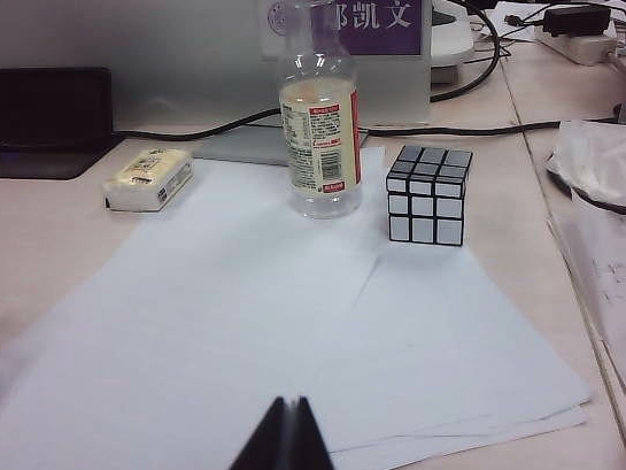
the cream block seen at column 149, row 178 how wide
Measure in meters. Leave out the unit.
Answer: 0.071
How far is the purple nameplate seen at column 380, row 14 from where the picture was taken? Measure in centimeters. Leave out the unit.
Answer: 55.3
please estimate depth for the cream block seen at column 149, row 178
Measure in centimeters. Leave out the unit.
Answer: 48.4
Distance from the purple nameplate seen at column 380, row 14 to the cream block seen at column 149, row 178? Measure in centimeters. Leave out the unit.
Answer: 29.0
